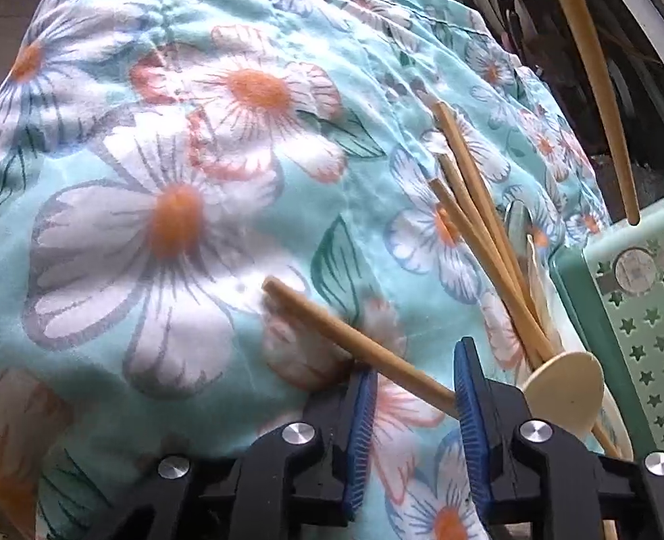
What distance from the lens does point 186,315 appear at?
0.083m

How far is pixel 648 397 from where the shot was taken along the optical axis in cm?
19.3

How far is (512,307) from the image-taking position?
0.563 feet

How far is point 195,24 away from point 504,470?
148 mm

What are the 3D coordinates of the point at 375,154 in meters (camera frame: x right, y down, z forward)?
(0.015, -0.043, 0.150)

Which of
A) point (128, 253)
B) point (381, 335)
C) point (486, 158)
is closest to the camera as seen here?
point (128, 253)

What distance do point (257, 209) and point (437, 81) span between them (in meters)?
0.163

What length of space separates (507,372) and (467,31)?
0.256 meters

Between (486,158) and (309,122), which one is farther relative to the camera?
(486,158)

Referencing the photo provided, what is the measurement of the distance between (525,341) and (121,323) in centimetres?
16.0

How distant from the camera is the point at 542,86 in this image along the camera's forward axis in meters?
0.412

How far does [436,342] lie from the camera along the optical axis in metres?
0.136

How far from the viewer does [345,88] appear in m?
0.150

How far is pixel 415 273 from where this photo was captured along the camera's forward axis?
0.463ft

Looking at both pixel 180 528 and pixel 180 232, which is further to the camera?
pixel 180 232

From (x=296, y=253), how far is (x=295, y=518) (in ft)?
0.219

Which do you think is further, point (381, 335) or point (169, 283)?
point (381, 335)

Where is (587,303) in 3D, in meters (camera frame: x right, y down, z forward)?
(0.150, 0.022, 0.213)

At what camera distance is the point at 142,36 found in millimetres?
101

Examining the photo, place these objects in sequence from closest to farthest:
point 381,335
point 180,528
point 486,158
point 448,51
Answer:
point 180,528 < point 381,335 < point 486,158 < point 448,51

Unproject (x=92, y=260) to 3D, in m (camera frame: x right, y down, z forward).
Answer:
(-0.049, -0.001, 0.074)

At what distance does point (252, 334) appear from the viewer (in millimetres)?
91

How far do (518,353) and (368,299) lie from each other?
8.9cm
